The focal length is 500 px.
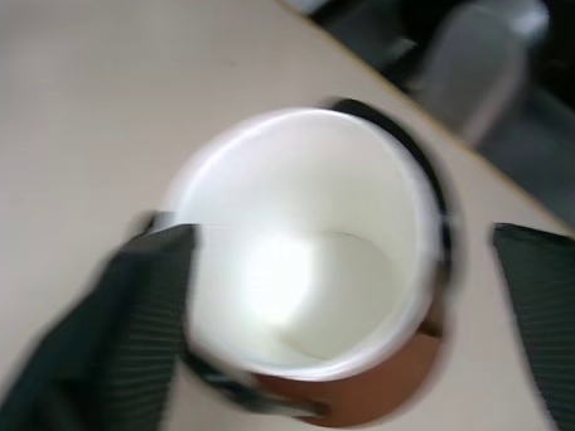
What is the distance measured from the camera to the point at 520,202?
225mm

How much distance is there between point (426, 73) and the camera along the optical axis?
1.451 feet

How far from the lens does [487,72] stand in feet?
1.329

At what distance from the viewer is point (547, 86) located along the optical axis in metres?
0.408

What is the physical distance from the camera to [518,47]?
0.382 meters

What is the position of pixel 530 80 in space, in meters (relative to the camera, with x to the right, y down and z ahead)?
(0.201, -0.112, 0.404)

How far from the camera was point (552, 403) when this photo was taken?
0.079 metres

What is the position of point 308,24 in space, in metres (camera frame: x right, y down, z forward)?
(0.013, -0.118, 0.302)

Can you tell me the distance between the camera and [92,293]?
0.072m

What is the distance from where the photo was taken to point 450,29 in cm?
40.1

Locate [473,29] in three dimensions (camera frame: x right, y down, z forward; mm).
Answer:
(148, -148, 387)

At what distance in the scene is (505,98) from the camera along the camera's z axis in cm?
41.4
